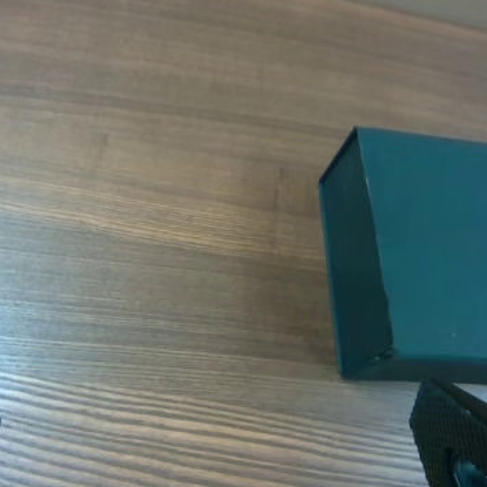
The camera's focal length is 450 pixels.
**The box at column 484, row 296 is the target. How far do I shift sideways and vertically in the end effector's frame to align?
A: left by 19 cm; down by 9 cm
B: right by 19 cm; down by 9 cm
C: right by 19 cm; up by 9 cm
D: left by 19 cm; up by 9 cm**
B

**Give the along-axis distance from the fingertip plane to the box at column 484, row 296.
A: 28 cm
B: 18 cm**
B

